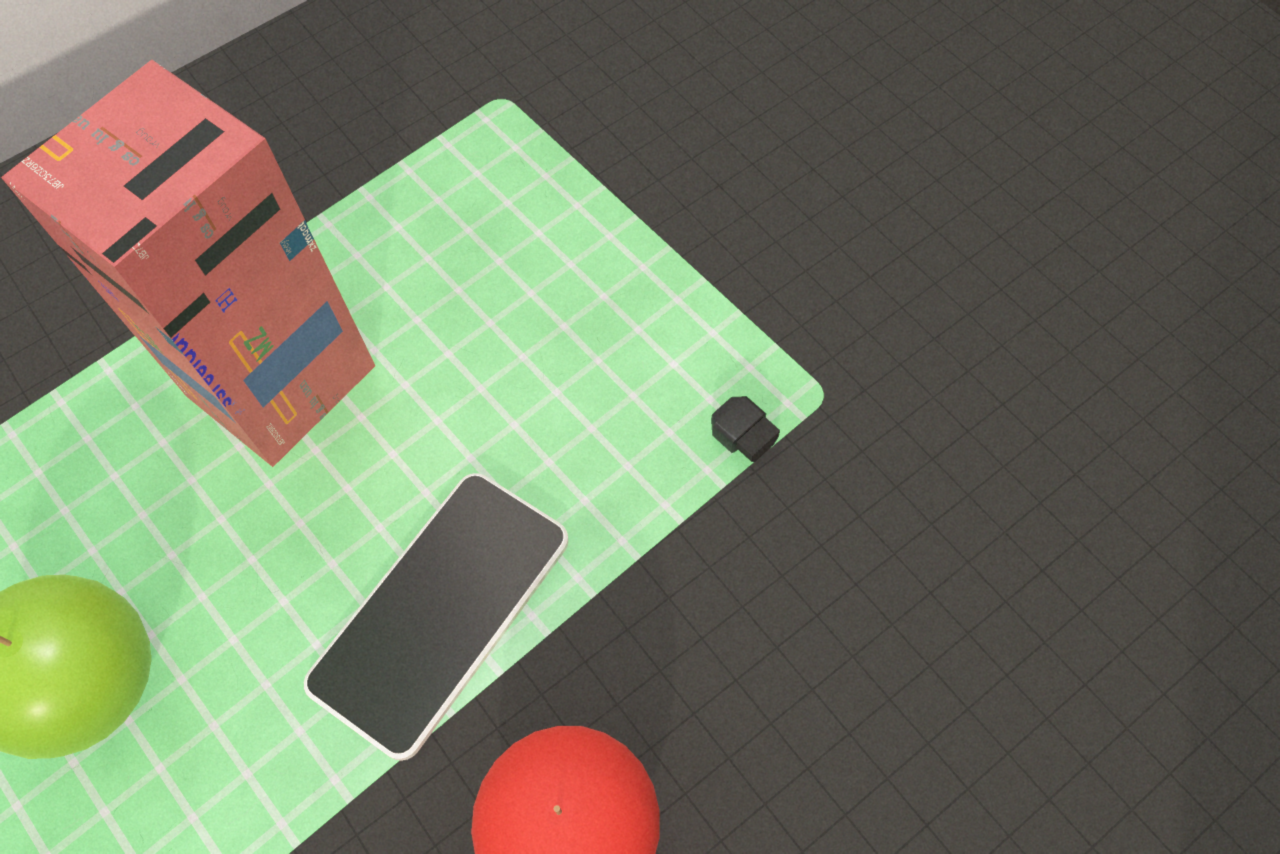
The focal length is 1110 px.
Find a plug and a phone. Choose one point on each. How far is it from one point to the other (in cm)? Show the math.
Plug: pixel (743, 428), depth ~ 58.9 cm
Phone: pixel (436, 616), depth ~ 55.6 cm
Difference across the image ~ 18.3 cm
Depth difference = 58.9 - 55.6 = 3.3 cm
Distance = sqrt(difference across the image**2 + depth difference**2) = sqrt(18.3**2 + 3.3**2) = 18.6 cm
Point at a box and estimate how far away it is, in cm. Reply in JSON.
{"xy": [200, 256], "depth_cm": 46.5}
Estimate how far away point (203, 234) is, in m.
0.459
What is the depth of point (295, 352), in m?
0.559
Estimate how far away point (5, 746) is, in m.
0.490
